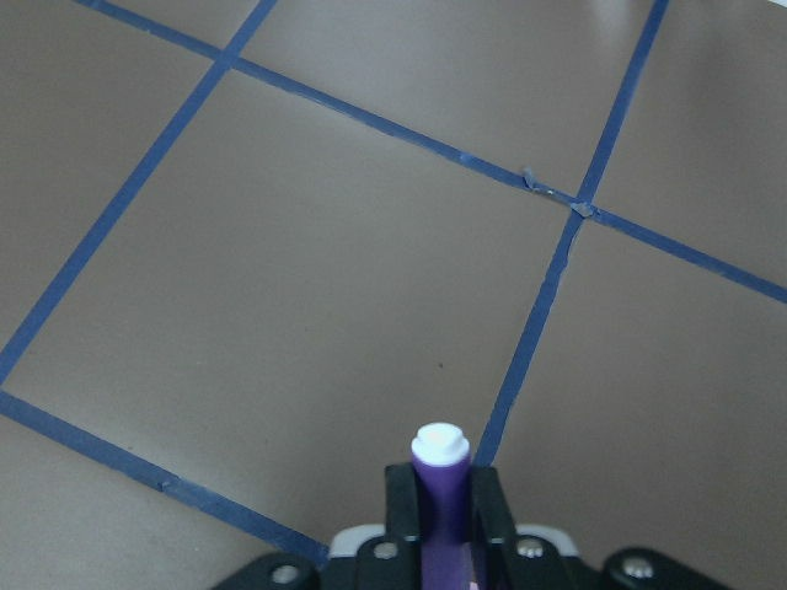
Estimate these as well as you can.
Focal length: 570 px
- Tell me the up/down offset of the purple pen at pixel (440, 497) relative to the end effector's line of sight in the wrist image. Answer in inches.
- Up: 0.5 inches
